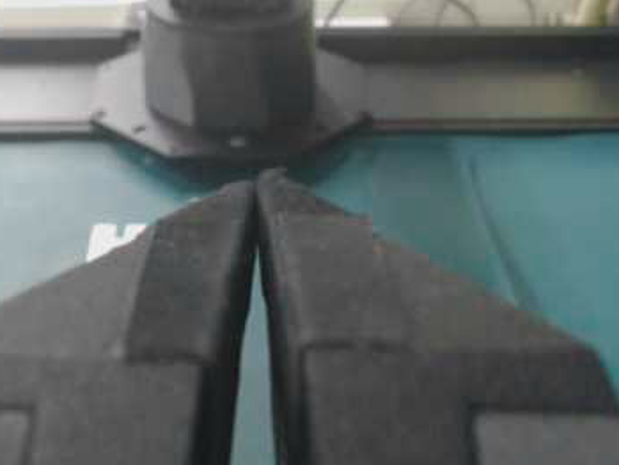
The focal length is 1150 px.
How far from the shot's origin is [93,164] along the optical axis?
67.9cm

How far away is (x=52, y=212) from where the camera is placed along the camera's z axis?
62.9 centimetres

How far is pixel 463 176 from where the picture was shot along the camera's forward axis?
0.675 metres

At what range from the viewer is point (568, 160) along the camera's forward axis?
0.702 m

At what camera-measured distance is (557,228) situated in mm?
634

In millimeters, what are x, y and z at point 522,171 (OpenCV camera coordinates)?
(124, -36, 685)

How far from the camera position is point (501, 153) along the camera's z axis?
27.69 inches

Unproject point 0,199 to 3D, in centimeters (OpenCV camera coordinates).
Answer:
(-17.3, -1.8, 63.5)

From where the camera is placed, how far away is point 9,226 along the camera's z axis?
61.3 cm

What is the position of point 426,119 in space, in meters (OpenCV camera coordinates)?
(0.073, -0.071, 0.728)

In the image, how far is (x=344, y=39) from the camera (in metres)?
0.828

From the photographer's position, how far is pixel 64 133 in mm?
701
